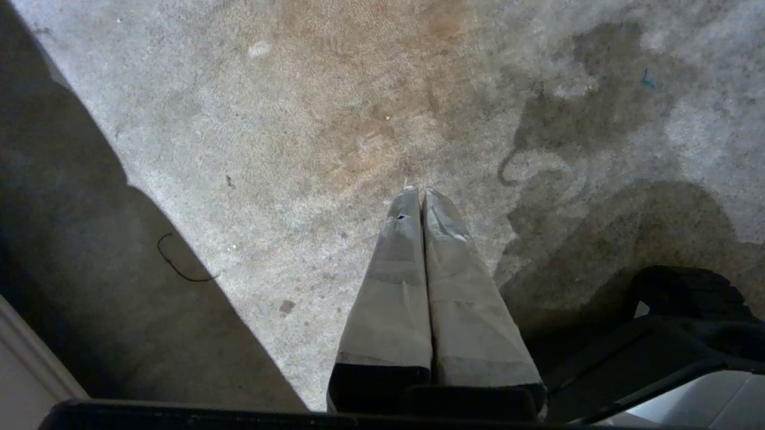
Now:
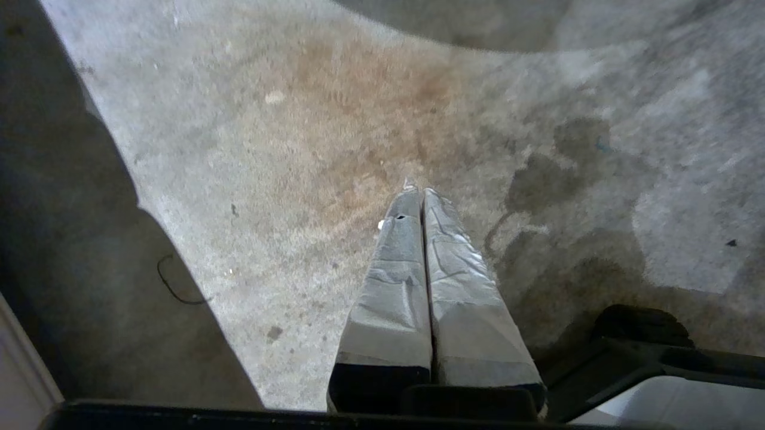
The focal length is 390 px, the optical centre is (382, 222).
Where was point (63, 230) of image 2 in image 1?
[56, 213]
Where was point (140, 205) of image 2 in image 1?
[129, 183]
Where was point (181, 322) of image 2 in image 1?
[191, 300]
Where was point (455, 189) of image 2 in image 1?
[472, 143]
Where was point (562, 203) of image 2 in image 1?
[598, 152]
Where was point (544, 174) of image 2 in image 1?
[577, 119]
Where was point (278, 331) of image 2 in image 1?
[291, 304]
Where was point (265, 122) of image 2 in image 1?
[252, 79]
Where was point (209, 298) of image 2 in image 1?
[216, 275]
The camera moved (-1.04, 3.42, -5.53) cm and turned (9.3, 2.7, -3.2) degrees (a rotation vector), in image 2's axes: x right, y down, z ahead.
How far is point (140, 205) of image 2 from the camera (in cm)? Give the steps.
Match in image 1: (129, 183)
Lens distortion: small
Without the rotation = (129, 183) rotated by (-9.3, -2.7, 3.2) degrees = (105, 231)
Parallax in x = 105 - 140 = -35 px
Pixels from centre = 105 - 382 = -277 px
Depth = (focal length · move right - pixels from centre · move ahead) / parallax = (390 · (-1.04) - (-277) · (-5.53)) / (-35) = (-405.6 - 1531.81) / (-35) = -1937.41 / (-35) = 55.4 cm
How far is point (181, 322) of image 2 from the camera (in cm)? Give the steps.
Match in image 1: (191, 300)
Lens distortion: small
Without the rotation = (191, 300) rotated by (-9.3, -2.7, 3.2) degrees = (152, 359)
Parallax in y = 359 - 322 = 37 px
Pixels from centre = 359 - 222 = 137 px
Depth = (focal length · move down - pixels from centre · move ahead) / parallax = (390 · 3.42 - 137 · (-5.53)) / 37 = (1333.8 - (-757.61)) / 37 = 2091.41 / 37 = 56.5 cm
